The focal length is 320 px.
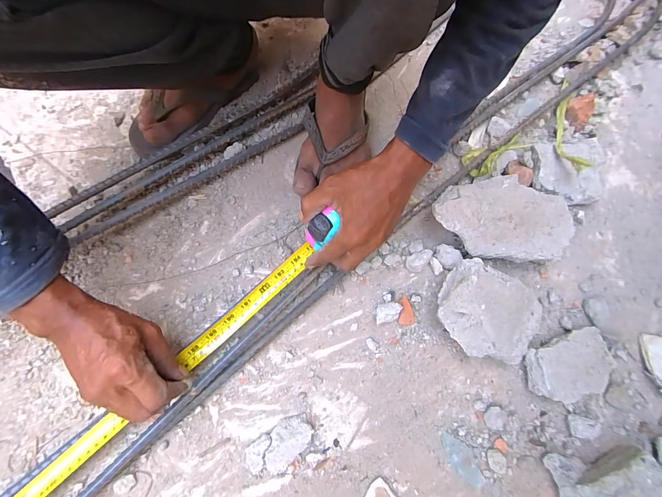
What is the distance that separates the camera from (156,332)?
0.32 meters

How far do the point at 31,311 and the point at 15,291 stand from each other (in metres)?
0.03

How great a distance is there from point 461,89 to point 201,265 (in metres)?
0.35

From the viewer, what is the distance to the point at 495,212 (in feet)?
1.29

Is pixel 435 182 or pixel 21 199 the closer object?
pixel 21 199

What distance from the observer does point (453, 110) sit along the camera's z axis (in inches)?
10.48

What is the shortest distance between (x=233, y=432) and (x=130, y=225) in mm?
294

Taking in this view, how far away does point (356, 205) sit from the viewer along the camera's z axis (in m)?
0.29

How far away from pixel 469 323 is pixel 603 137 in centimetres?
41.0

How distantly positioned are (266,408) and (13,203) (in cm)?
31.5

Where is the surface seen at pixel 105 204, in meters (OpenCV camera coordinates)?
(-0.287, -0.056, 0.403)

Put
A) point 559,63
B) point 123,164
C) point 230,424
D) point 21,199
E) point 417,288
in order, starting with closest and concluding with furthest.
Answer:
1. point 21,199
2. point 230,424
3. point 417,288
4. point 123,164
5. point 559,63

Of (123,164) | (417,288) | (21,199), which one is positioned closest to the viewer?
(21,199)

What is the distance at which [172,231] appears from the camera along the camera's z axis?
429 millimetres

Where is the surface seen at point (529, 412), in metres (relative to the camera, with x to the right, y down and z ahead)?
(0.228, 0.188, 0.365)

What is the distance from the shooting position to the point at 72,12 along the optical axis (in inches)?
9.27

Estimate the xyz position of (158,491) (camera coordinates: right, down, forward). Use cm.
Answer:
(-17.9, 25.2, 32.9)

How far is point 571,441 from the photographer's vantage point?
0.35 metres

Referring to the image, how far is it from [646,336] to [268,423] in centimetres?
47.4

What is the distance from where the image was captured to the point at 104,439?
0.33 m

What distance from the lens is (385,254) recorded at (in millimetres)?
416

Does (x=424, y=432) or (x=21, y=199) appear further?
(x=424, y=432)

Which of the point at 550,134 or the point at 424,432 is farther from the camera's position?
the point at 550,134
